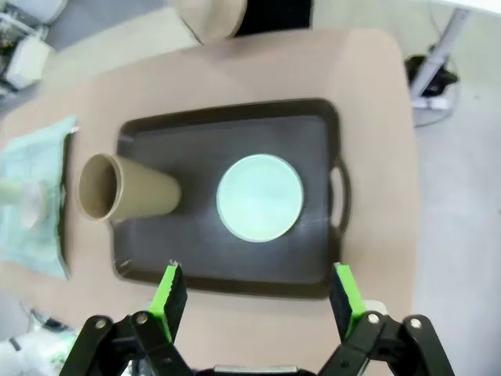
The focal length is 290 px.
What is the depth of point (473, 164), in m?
1.098
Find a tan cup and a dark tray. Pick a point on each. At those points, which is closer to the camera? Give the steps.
Tan cup: pixel (152, 195), depth ≈ 37.7 cm
Dark tray: pixel (193, 145), depth ≈ 47.0 cm
Compare the depths: 37.7 < 47.0
Answer: tan cup
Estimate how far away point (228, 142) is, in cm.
45.4
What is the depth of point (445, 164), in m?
1.143
